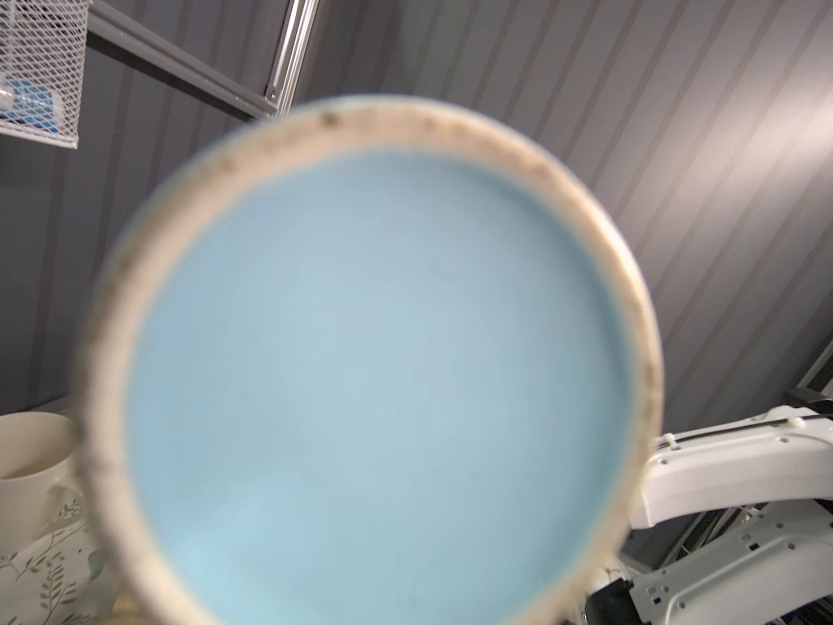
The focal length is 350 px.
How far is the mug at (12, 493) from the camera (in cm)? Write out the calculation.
Physical size ≈ 12.0 cm
Opposite edges: (3, 415), (19, 550)
Apparent size = sqrt((19 - 3)^2 + (550 - 415)^2) = 136 px
Depth = focal length * physical size / apparent size = 350 * 12.0 / 136 = 30.9 cm
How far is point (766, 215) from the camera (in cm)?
53.7
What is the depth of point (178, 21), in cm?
44.7
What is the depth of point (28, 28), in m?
0.254
